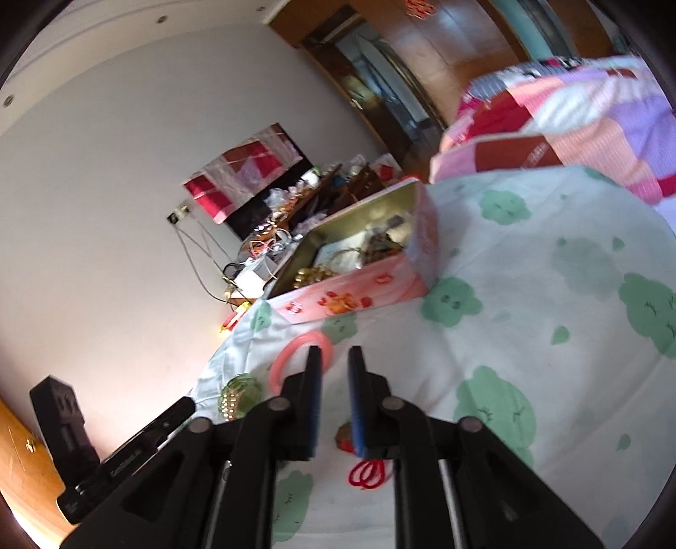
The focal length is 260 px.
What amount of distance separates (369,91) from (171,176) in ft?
9.597

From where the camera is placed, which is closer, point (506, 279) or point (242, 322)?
point (506, 279)

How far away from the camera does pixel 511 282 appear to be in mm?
152

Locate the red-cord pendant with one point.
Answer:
(368, 471)

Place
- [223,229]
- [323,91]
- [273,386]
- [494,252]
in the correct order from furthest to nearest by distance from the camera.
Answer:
[323,91] > [223,229] > [273,386] > [494,252]

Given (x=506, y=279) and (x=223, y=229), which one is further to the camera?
(x=223, y=229)

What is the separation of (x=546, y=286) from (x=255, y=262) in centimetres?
124.5

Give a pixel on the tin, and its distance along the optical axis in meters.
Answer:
(359, 270), 0.218 meters

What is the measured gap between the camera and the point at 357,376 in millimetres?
92

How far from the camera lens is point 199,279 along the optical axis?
144.3 cm

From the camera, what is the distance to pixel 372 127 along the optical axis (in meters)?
2.661

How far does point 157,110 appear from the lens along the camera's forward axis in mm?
1214

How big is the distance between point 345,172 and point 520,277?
6.089ft

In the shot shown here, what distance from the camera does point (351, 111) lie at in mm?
2549

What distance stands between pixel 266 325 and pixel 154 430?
232 millimetres

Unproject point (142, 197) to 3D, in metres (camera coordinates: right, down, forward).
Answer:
(-1.147, -0.553, 1.213)

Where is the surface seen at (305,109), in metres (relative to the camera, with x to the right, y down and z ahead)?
(-0.241, -1.761, 2.106)

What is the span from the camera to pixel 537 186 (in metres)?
0.177

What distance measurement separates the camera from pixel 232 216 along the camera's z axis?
1467mm
